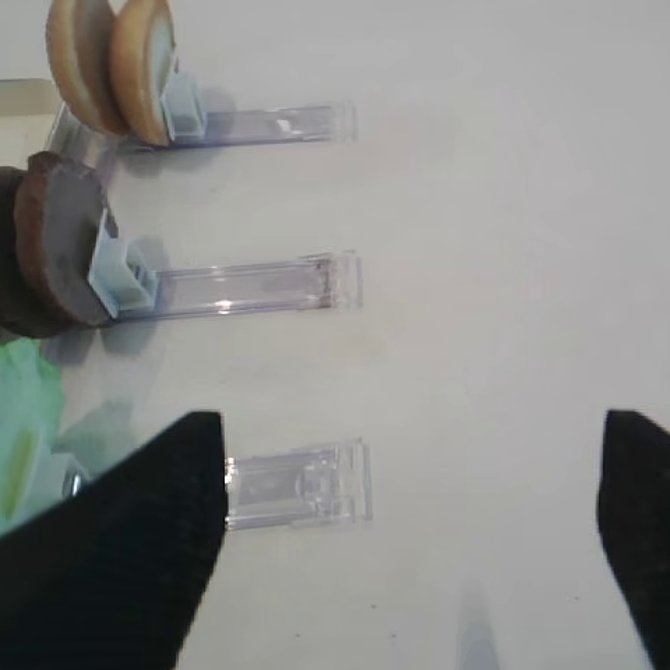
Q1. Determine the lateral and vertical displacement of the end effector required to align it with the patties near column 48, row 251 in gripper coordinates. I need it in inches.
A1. left 6.6, down 0.9

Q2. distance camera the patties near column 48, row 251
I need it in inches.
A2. 12.5

